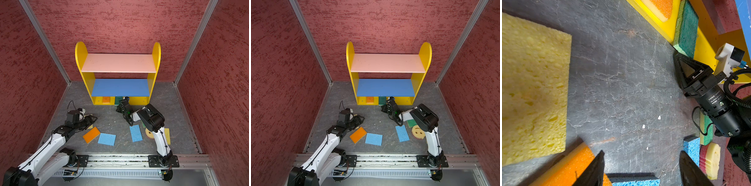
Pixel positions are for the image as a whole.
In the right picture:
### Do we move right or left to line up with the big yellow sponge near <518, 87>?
My answer: left.

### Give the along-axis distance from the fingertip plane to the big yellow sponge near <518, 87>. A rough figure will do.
0.04 metres from the fingertips.

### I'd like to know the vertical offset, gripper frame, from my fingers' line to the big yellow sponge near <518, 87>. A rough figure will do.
Jog 0.04 metres up.

